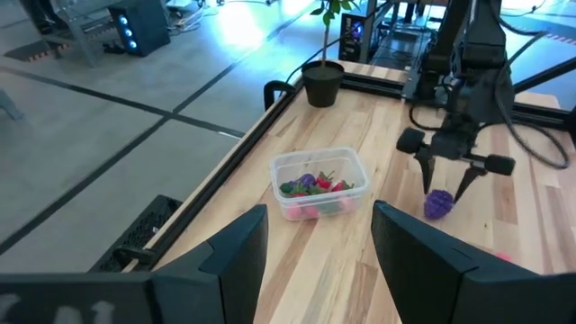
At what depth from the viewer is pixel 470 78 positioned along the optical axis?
0.456 metres

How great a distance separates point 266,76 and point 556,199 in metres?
2.545

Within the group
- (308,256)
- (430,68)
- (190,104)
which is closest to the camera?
(308,256)

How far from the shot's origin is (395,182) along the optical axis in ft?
2.110

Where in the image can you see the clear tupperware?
(320, 184)

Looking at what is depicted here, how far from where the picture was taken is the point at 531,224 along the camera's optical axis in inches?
21.78

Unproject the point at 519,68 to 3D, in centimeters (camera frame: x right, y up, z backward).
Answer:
(226.1, 94.9, -284.8)

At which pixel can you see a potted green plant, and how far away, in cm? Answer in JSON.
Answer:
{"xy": [321, 83], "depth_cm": 79.4}

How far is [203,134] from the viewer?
216.1cm

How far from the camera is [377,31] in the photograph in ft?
9.788

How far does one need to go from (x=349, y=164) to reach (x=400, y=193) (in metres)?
0.129

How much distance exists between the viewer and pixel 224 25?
12.989 feet

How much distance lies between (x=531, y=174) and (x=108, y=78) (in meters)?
3.377

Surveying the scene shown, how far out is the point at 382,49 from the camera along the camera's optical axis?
2746 mm

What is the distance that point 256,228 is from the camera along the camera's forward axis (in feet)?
0.278

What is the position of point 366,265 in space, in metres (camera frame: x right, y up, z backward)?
(0.131, -0.175, -0.502)

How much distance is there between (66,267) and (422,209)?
1624 millimetres

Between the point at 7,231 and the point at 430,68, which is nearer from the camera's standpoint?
the point at 430,68
